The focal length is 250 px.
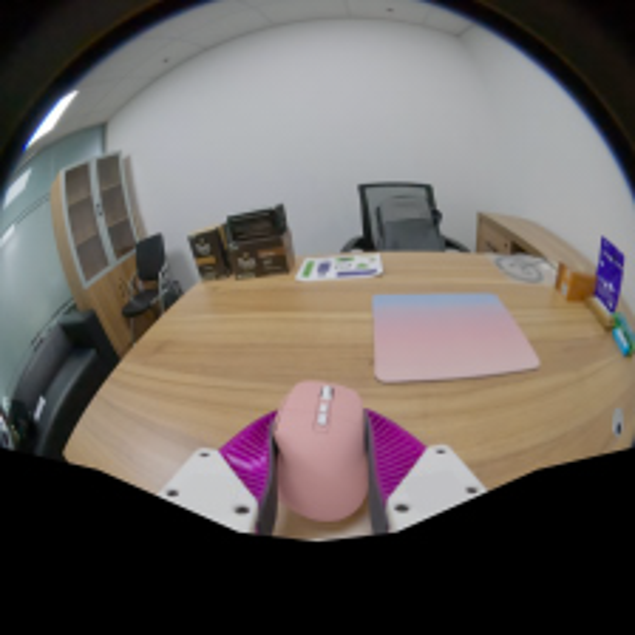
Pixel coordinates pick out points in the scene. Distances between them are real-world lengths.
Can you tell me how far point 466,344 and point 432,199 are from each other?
1144 mm

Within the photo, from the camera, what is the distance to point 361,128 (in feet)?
4.158

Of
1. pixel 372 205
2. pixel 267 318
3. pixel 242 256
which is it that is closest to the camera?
pixel 267 318

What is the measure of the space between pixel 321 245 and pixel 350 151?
73.1 cm

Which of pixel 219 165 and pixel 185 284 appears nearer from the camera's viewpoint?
pixel 219 165

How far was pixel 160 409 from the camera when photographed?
0.289 metres

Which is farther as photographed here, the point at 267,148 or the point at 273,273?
the point at 267,148

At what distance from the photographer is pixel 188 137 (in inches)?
54.70

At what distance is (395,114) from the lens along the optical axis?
1154mm

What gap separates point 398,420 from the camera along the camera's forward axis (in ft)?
0.793

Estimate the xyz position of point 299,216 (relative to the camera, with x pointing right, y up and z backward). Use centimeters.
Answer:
(-13.7, 72.6, -170.1)

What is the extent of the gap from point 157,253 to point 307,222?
1302 millimetres

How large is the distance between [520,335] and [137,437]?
1.971 feet

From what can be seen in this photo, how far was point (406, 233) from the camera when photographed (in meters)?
1.090

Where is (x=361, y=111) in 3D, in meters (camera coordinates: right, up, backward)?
(0.287, 1.356, -1.191)

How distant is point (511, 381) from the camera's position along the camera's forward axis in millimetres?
242

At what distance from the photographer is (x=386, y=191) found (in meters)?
1.187

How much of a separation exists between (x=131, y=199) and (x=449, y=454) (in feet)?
8.942

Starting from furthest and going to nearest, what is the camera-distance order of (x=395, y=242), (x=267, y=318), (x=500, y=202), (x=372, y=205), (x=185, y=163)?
(x=185, y=163) → (x=500, y=202) → (x=372, y=205) → (x=395, y=242) → (x=267, y=318)

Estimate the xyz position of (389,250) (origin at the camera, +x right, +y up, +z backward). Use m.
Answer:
(0.336, 0.308, -1.100)

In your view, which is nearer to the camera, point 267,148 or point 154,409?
point 154,409

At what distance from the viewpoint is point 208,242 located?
0.599 m

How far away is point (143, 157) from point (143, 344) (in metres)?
2.266
